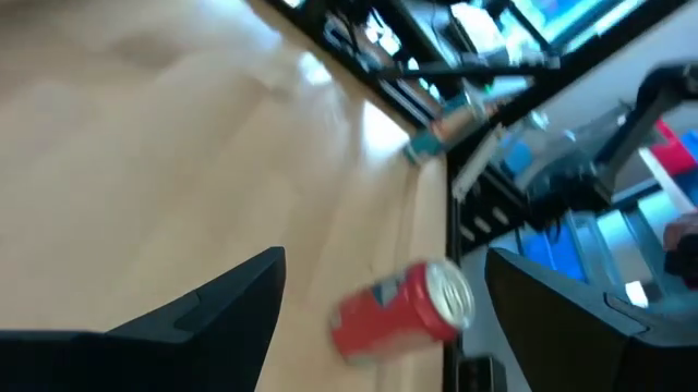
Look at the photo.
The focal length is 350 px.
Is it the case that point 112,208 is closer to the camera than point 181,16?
Yes
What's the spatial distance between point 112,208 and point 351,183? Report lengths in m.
0.267 m
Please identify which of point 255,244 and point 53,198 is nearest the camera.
Point 53,198
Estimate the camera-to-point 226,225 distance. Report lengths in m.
0.319 m
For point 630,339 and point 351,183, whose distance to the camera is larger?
Point 351,183
